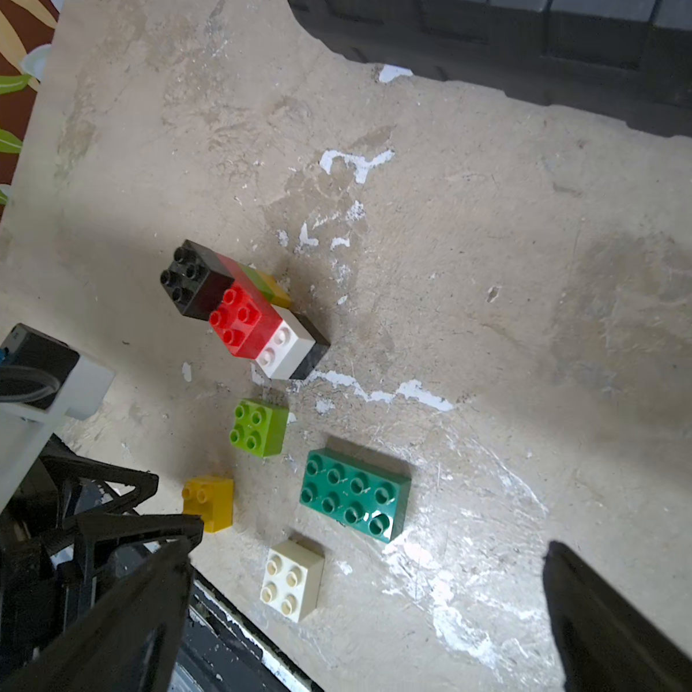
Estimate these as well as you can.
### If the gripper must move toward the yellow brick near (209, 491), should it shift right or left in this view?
left

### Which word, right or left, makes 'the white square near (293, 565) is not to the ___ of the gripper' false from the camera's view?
left

